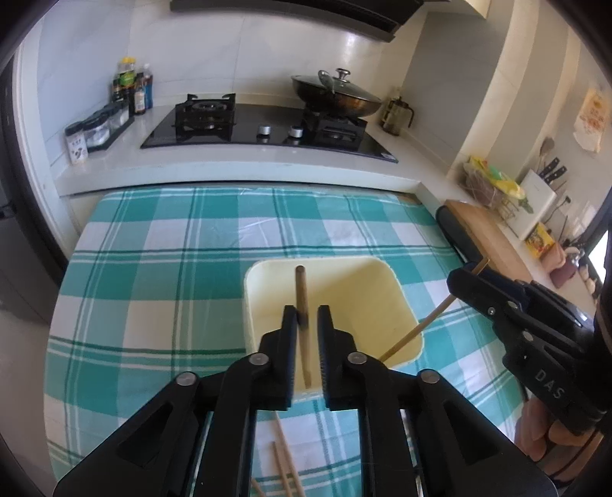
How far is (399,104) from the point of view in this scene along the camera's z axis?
0.856m

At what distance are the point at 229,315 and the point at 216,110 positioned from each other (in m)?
0.592

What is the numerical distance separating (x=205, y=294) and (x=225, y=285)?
35 millimetres

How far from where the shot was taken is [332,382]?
7.0cm

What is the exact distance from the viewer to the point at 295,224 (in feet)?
1.511

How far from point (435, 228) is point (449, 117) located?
51.8cm

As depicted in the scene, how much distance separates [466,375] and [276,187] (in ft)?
1.820

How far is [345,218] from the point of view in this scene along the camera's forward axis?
0.509m

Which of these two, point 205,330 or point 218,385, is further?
point 205,330

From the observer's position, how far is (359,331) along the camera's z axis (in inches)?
11.32

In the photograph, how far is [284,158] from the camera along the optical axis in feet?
1.710

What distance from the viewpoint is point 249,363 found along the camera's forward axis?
7.3 centimetres

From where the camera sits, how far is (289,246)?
0.419 meters

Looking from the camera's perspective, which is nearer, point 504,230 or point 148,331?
point 148,331

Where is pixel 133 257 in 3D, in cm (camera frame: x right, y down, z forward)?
(-28.9, 0.7, 32.6)

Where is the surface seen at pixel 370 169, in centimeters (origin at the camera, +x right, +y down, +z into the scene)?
(17.8, -22.5, 59.0)

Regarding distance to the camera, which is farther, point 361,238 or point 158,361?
point 361,238
